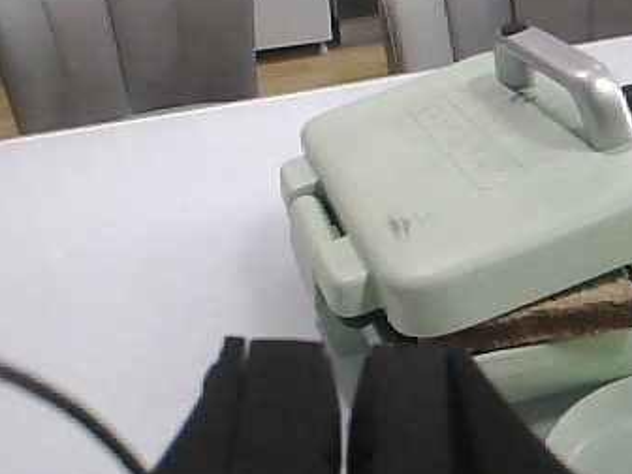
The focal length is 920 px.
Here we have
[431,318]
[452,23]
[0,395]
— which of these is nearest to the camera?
[431,318]

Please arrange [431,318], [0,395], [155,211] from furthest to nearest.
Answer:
1. [155,211]
2. [0,395]
3. [431,318]

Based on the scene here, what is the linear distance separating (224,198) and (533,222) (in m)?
0.370

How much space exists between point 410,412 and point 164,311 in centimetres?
52.6

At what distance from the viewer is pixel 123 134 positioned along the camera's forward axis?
2.933ft

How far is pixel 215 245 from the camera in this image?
68.5 centimetres

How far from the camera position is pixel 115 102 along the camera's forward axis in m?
1.783

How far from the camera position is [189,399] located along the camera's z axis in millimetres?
531

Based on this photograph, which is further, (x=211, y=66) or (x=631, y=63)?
(x=211, y=66)

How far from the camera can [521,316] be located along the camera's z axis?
432mm

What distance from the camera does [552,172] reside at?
0.463 metres

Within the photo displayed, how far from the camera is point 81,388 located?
55.2cm

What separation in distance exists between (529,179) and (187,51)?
1407 millimetres

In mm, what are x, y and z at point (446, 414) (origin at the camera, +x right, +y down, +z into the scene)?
(14, 19, 102)

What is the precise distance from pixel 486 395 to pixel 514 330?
34.5 cm

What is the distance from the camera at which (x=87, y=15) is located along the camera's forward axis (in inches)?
67.34

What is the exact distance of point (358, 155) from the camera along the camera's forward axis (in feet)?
1.820

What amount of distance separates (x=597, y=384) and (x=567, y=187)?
10.4cm

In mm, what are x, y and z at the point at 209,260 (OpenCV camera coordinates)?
(-76, 17, 666)

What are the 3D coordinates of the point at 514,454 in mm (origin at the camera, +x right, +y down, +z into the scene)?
(19, 20, 87)

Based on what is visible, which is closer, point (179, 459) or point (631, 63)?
point (179, 459)

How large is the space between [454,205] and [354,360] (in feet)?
0.401

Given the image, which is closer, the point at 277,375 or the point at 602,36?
the point at 277,375
